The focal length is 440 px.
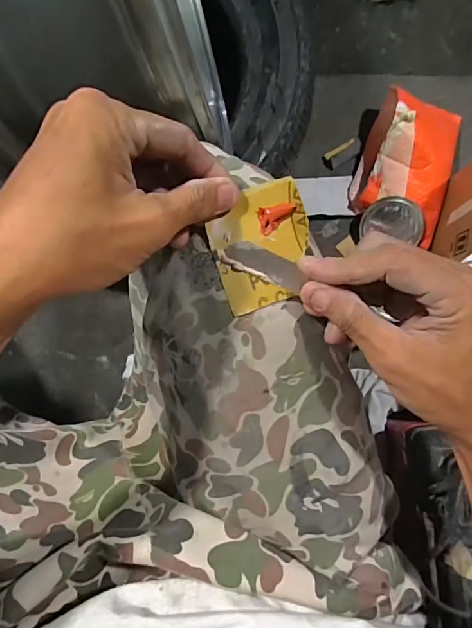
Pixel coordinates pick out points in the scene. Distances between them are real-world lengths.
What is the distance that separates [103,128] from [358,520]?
297 millimetres

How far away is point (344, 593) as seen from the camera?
1.004 ft

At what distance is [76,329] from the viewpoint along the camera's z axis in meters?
0.68

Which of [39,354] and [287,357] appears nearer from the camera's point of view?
[287,357]

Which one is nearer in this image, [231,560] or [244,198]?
[244,198]

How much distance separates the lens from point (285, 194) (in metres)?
0.25

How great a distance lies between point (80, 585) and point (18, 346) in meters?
0.43

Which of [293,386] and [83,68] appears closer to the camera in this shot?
[293,386]

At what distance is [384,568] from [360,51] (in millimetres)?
768

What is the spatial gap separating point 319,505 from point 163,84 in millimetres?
324

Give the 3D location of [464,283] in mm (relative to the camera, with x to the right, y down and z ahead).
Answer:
(120, -16, 231)

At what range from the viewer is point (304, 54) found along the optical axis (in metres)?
0.58

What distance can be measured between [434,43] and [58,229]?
0.82 m

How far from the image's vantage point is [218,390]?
28.3cm

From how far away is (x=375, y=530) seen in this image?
1.097 ft

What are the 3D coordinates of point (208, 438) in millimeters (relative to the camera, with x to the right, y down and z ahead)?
(-20, 87, 307)

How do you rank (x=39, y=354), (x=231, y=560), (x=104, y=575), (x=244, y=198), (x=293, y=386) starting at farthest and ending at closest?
1. (x=39, y=354)
2. (x=104, y=575)
3. (x=231, y=560)
4. (x=293, y=386)
5. (x=244, y=198)

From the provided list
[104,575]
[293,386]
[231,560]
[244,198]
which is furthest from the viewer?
[104,575]

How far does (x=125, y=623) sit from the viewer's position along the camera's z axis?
280 millimetres

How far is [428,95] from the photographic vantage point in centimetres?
77.0

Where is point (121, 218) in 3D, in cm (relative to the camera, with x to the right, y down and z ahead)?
(-4.8, -4.1, 18.7)

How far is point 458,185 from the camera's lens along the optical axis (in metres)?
0.68

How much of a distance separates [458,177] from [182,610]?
67.5 cm
